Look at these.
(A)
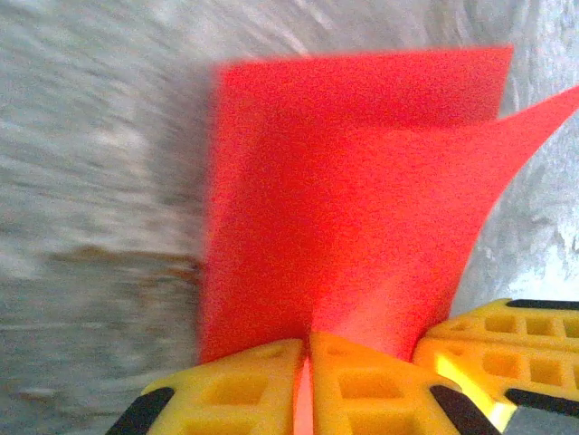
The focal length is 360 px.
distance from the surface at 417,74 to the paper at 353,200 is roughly 0.03 m
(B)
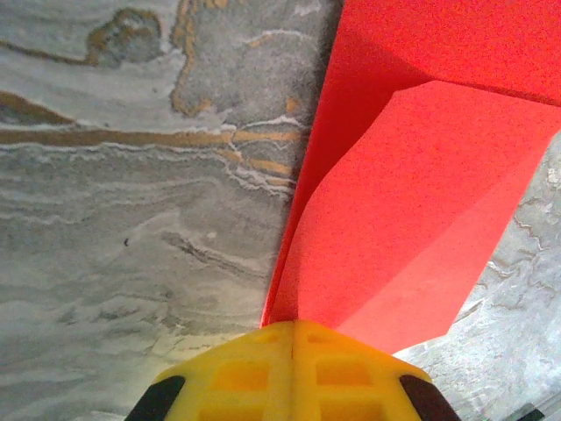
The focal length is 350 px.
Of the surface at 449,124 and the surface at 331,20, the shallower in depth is the surface at 331,20.
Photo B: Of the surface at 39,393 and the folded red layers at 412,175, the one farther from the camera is the folded red layers at 412,175.
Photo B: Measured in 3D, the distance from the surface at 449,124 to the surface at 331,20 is 0.04 m.
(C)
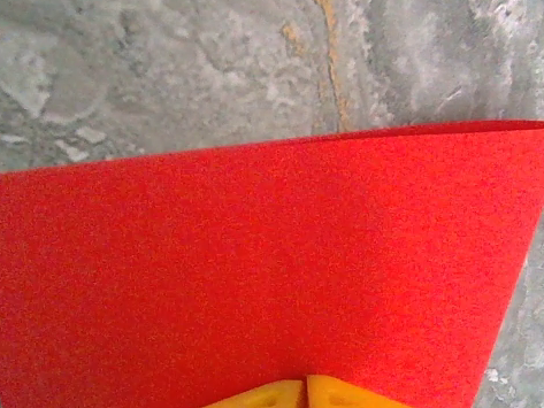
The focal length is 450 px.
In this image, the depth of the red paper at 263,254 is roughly 0.07 m.
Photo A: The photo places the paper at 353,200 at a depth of 0.08 m.
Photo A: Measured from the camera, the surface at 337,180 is 0.07 m away.
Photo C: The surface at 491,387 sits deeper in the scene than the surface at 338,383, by 0.05 m.
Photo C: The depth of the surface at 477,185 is 0.08 m.
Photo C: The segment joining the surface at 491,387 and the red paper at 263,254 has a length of 0.10 m.
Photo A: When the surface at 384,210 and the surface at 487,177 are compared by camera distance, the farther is the surface at 487,177.
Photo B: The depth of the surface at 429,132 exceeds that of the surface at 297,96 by 0.02 m.
